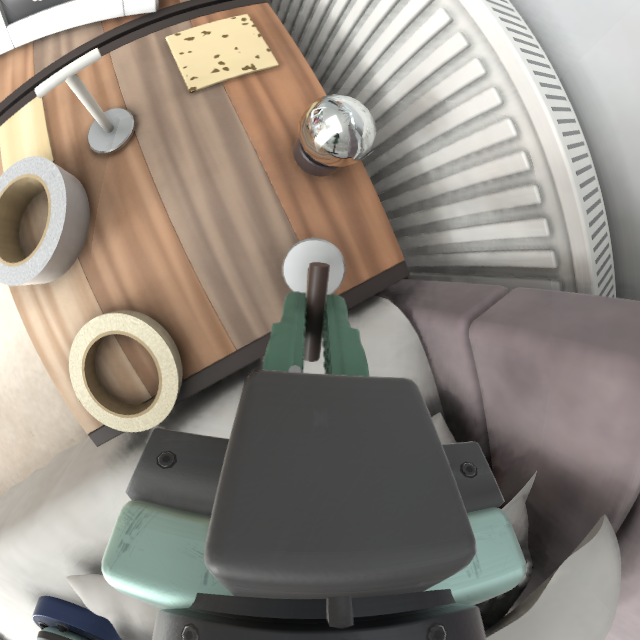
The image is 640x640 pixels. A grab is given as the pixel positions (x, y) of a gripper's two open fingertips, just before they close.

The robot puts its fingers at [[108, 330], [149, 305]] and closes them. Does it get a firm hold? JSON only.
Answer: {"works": false, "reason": "finger_hits_object"}

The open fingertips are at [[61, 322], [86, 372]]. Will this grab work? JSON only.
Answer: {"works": false, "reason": "finger_hits_object"}

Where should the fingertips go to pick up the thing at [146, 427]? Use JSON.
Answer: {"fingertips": [[84, 315], [110, 349]]}

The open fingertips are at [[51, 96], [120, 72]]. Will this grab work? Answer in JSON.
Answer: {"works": true}

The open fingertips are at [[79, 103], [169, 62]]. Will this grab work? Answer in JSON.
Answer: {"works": false, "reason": "finger_hits_object"}

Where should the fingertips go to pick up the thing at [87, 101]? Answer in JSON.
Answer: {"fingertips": [[44, 123], [119, 60]]}

